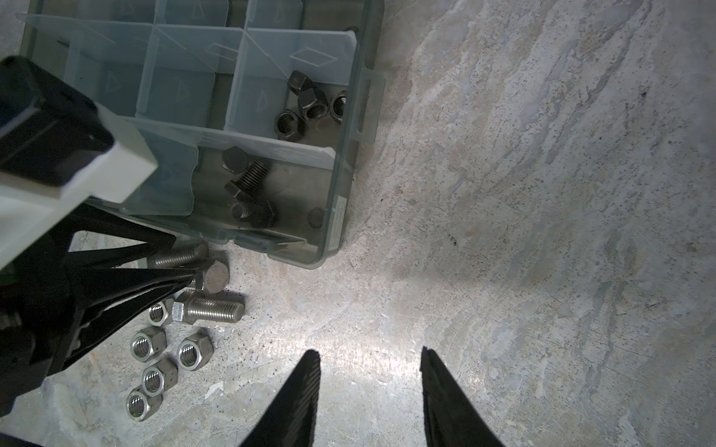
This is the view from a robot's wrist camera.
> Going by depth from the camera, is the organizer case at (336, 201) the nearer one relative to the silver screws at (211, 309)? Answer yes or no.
yes
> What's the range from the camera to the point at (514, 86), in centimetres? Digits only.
18.0
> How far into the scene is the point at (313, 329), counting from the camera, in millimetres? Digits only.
201
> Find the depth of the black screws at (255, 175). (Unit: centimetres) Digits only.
20.2
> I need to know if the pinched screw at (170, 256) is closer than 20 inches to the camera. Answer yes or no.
yes
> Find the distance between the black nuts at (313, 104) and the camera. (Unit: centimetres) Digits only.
18.5
